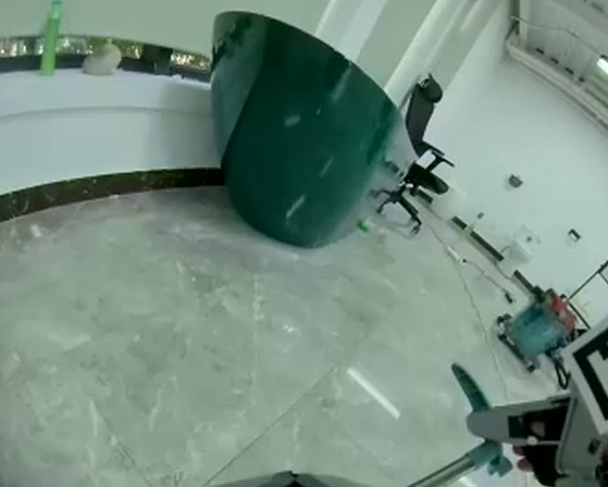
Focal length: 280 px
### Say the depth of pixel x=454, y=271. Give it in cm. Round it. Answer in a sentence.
The depth of pixel x=454, y=271 is 207 cm.

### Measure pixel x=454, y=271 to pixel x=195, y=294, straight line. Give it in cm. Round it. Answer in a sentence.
The Euclidean distance from pixel x=454, y=271 to pixel x=195, y=294 measures 199 cm.

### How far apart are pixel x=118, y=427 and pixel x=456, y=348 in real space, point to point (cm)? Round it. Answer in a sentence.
The 3D distance between pixel x=118, y=427 and pixel x=456, y=348 comes to 132 cm.

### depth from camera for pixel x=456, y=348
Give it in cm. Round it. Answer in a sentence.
The z-distance from the camera to pixel x=456, y=348 is 113 cm.

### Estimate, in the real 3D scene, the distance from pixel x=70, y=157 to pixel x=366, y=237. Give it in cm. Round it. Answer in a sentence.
The distance from pixel x=70, y=157 to pixel x=366, y=237 is 147 cm.

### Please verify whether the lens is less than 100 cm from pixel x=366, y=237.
no

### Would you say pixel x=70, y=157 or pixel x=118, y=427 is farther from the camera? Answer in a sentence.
Between pixel x=70, y=157 and pixel x=118, y=427, the object deeper in the scene is pixel x=70, y=157.

